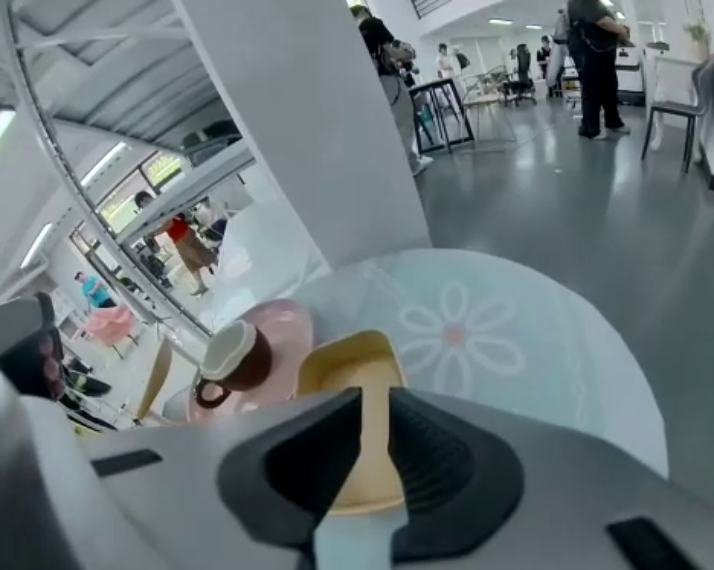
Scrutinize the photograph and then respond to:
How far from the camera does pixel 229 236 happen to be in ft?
4.95

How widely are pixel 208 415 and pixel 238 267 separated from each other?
88.9cm

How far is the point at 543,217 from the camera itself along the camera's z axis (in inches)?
39.50

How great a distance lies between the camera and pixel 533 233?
0.97 metres

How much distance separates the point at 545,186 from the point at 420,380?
5.364 feet

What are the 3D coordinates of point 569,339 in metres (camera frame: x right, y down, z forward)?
(0.216, 0.059, 0.179)

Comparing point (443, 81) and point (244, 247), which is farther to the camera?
point (443, 81)

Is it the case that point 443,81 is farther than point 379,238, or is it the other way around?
point 443,81

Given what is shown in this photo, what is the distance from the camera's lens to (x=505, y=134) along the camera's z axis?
1920 millimetres

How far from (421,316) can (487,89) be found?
4819mm

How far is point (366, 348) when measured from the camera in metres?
0.27

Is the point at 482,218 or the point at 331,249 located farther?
the point at 482,218

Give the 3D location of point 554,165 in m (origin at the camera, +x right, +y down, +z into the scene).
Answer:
(1.462, -0.880, 1.236)

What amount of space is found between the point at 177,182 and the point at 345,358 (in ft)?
2.00

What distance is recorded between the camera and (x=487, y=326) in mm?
237

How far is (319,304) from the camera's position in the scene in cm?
40.2

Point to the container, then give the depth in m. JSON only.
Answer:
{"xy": [347, 368], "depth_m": 0.273}

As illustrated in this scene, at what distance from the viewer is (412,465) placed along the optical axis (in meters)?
0.08
